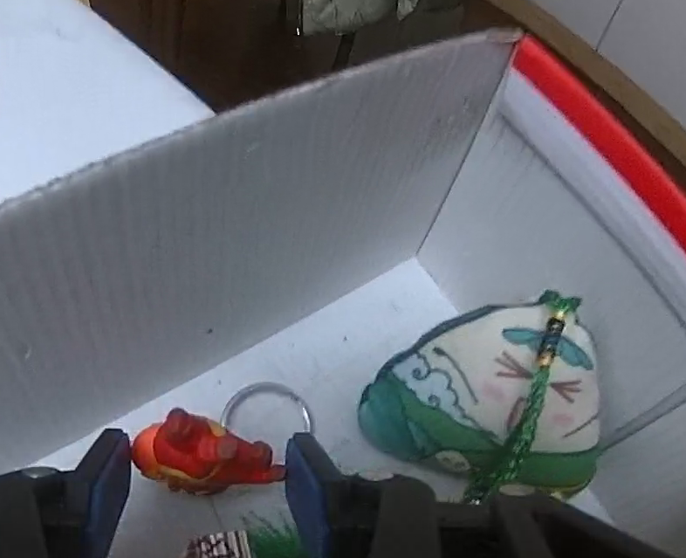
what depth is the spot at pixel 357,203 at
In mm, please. 187 mm
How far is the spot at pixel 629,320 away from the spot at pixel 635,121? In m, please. 1.629 m
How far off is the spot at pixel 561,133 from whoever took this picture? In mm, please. 170 mm
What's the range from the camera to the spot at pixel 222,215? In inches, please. 5.9 in
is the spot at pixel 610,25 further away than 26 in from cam yes
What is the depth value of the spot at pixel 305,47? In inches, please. 58.8 in
